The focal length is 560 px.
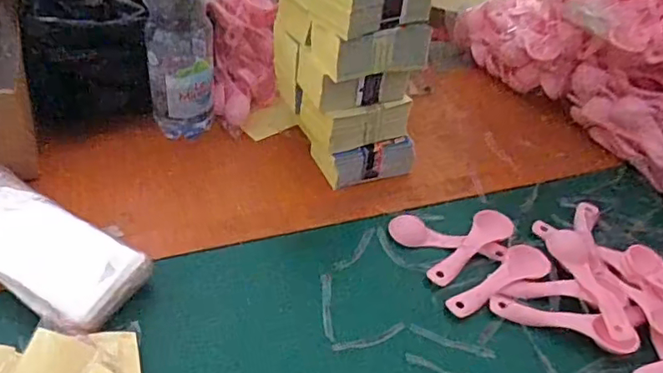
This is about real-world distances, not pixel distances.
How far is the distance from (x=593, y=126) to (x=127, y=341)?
1.911 ft

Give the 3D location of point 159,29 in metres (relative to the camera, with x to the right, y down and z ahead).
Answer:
(-0.161, -0.146, 0.513)

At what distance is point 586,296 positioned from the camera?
509 millimetres

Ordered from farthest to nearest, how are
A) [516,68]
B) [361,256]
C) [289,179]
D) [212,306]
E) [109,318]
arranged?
[516,68] → [289,179] → [361,256] → [212,306] → [109,318]

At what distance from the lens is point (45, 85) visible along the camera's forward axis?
0.546 m

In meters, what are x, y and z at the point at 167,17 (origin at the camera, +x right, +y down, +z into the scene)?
(-0.150, -0.153, 0.501)

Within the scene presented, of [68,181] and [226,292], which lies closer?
[226,292]

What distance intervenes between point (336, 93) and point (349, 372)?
25.0 centimetres

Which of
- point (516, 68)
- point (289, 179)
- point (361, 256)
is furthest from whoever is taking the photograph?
point (516, 68)

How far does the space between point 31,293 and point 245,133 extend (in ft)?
0.999

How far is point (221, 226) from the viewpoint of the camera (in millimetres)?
521

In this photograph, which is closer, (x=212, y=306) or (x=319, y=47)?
(x=212, y=306)

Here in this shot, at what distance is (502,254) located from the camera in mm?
544

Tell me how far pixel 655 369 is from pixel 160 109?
0.494 metres

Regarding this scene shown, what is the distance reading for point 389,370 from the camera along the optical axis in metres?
0.439

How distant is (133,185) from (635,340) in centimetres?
46.2

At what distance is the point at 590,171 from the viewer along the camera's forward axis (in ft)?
2.219

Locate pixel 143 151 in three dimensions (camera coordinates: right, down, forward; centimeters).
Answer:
(-20.1, -3.7, 57.8)

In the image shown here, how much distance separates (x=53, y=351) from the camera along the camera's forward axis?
352 millimetres

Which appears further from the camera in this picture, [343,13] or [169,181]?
[169,181]

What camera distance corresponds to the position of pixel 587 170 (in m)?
0.674

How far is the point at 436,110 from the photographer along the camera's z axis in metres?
0.699

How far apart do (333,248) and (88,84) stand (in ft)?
1.015
